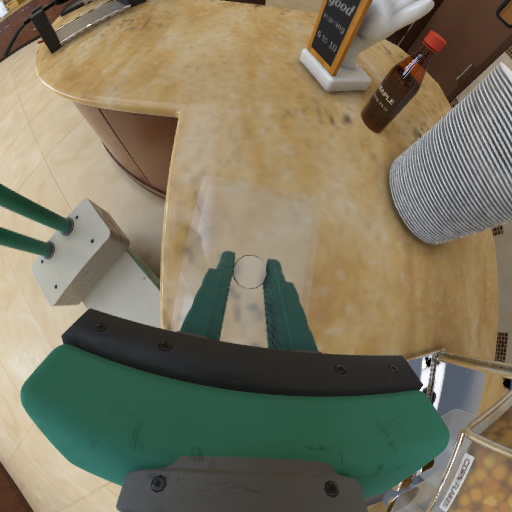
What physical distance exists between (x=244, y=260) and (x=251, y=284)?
20 mm

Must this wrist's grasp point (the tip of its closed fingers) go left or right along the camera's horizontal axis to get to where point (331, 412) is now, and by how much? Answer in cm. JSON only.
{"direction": "right", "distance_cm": 2.6}

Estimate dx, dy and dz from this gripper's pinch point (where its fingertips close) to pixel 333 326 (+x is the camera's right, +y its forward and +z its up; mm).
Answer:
(133, 152, -105)

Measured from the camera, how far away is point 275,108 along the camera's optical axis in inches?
16.29

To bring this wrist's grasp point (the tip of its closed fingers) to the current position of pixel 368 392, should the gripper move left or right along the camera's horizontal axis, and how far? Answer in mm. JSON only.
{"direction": "right", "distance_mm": 42}

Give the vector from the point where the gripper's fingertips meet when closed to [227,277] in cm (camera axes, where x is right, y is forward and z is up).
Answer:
(-1.3, -5.7, -0.4)

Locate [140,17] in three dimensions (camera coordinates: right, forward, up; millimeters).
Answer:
(-412, 453, 850)

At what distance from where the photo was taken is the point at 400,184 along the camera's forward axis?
1.185 feet

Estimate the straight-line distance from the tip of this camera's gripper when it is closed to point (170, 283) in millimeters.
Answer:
189

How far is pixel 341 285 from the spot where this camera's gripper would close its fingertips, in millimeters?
223

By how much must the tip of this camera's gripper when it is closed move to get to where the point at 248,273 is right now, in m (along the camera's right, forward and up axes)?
(0.000, -0.022, -0.003)

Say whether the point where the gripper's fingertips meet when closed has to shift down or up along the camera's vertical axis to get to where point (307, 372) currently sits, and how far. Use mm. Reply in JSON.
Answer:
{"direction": "down", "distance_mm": 27}

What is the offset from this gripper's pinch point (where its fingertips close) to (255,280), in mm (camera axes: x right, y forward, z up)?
(5, -23, -9)

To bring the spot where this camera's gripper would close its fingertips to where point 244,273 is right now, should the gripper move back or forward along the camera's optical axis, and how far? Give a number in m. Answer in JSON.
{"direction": "back", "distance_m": 0.023}

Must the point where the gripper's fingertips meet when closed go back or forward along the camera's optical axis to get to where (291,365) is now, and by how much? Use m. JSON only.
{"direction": "back", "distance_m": 0.138}

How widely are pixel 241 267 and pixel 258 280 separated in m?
0.017

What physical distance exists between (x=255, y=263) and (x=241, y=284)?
2.0 centimetres

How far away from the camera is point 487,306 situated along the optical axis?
405mm

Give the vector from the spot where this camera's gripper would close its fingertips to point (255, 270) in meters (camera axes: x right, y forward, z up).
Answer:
(0.005, -0.021, -0.001)

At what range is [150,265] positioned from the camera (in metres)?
1.176
